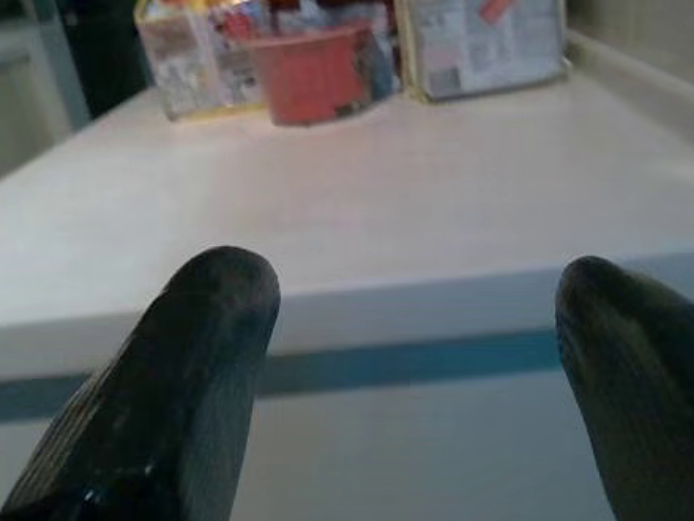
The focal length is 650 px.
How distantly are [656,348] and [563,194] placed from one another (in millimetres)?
304

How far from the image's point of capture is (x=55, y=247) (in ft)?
1.378

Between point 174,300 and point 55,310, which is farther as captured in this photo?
point 55,310

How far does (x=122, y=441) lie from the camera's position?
62 mm

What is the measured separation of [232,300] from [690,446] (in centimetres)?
5.4

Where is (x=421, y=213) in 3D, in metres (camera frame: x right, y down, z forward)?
(0.043, -0.027, 0.369)

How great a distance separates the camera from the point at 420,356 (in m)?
0.333

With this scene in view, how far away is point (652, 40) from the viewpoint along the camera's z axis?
17.55 inches

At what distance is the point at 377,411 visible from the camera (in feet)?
1.155

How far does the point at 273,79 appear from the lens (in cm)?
59.0

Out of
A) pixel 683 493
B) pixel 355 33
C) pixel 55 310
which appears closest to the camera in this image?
pixel 683 493

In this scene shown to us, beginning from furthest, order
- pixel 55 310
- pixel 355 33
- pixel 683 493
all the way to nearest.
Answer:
pixel 355 33 → pixel 55 310 → pixel 683 493

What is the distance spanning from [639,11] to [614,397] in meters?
0.465

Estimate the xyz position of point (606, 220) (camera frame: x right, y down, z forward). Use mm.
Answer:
(131, -20, 321)

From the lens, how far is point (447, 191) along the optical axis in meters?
0.393

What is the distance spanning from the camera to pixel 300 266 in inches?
13.22

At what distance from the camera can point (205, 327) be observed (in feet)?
0.246

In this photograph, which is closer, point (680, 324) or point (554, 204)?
point (680, 324)

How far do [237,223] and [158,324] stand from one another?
334mm

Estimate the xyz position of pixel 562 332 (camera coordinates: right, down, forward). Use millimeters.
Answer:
(34, 11, 102)

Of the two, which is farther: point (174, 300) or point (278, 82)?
point (278, 82)

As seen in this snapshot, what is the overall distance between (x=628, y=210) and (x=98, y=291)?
281 millimetres

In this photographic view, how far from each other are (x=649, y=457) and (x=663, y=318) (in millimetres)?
16
